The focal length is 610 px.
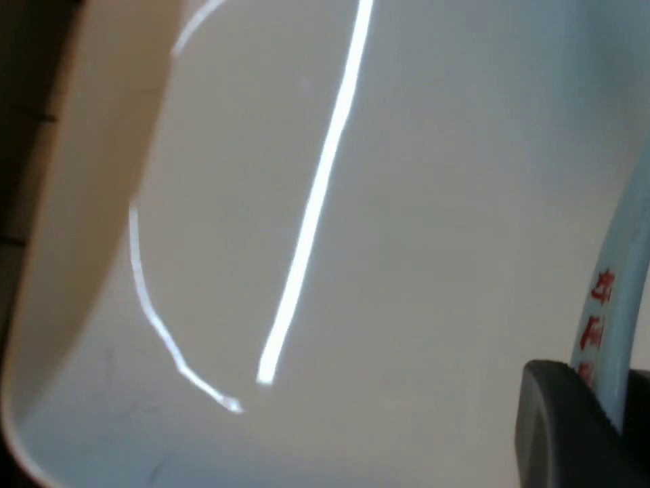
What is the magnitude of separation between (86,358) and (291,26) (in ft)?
0.407

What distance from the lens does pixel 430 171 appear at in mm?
197

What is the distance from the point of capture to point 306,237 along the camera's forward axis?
0.198 metres

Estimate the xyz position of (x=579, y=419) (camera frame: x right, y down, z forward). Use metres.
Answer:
(0.039, 0.027, 0.092)

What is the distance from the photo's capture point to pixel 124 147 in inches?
8.05

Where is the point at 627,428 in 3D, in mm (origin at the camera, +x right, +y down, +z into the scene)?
(50, 30, 98)

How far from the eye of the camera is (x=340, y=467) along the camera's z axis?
18.6cm

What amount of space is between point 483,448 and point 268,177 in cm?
10.8

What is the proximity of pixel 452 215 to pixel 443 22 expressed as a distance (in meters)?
0.064

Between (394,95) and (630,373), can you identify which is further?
(394,95)

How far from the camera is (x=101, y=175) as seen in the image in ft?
0.662

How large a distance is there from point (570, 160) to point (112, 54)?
15.2cm

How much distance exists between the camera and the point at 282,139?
202 mm

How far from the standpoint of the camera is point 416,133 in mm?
198

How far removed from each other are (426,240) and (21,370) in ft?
0.421

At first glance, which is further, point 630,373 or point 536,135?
point 536,135

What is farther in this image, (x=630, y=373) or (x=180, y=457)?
(x=180, y=457)

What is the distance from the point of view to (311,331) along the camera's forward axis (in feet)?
0.634

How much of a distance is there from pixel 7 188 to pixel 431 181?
138mm

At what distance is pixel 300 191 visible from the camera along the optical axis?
200 mm

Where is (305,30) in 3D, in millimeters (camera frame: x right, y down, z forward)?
(-6, -71, 205)
